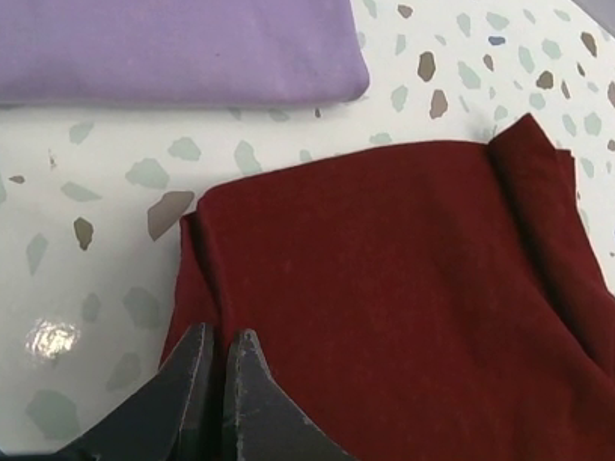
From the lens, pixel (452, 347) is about 30.0 cm away.
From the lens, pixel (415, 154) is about 31.2 cm away.
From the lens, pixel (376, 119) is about 31.1 cm away.
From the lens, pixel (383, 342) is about 27.8 cm away.
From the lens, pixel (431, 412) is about 28.5 cm away.
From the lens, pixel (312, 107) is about 29.1 cm away.
